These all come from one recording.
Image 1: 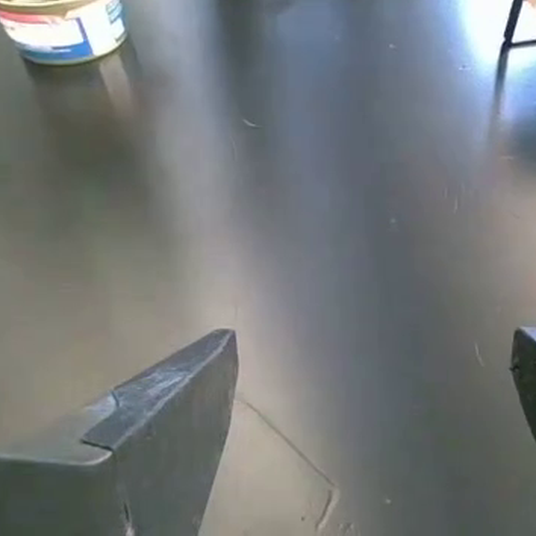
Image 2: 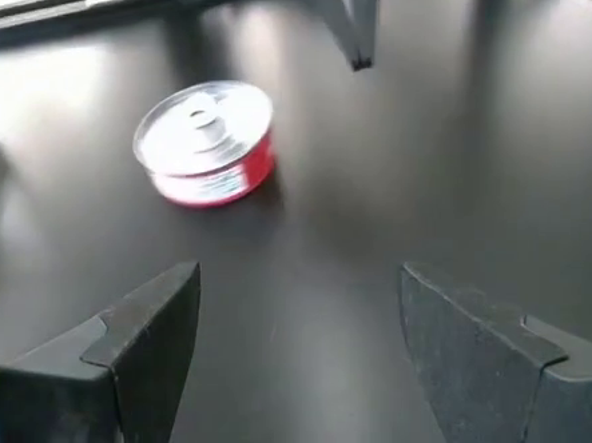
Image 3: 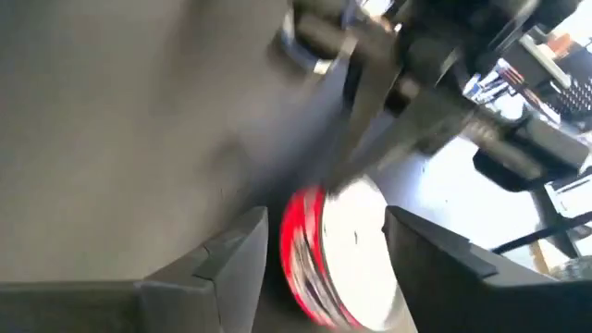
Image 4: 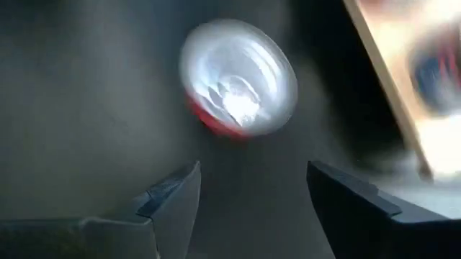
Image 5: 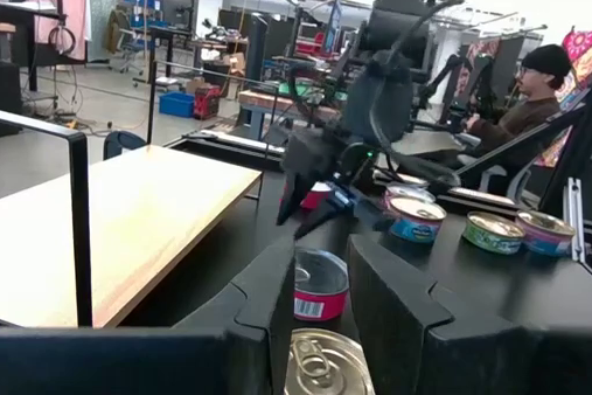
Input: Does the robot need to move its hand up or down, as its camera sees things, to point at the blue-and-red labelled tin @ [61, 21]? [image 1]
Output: up
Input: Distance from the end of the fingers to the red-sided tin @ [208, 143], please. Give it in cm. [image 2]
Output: 15.4
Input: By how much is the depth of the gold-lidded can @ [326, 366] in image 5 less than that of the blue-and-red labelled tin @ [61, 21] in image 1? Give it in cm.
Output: 5.4
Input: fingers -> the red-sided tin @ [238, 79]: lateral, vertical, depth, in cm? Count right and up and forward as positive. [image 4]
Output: (-0.8, +2.8, +9.5)
